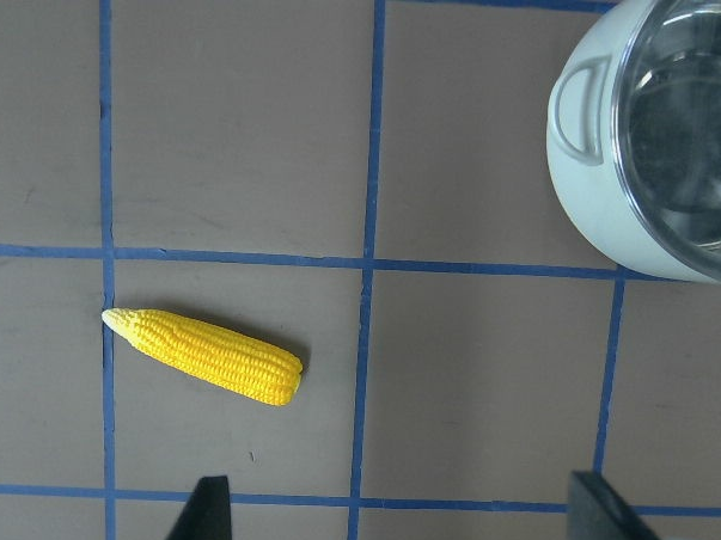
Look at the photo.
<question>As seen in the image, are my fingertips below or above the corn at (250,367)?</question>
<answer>below</answer>
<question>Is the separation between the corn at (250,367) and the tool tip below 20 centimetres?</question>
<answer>no</answer>
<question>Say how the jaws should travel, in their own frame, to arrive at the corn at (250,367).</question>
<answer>10.1 centimetres left; 4.5 centimetres down; 32.0 centimetres forward</answer>
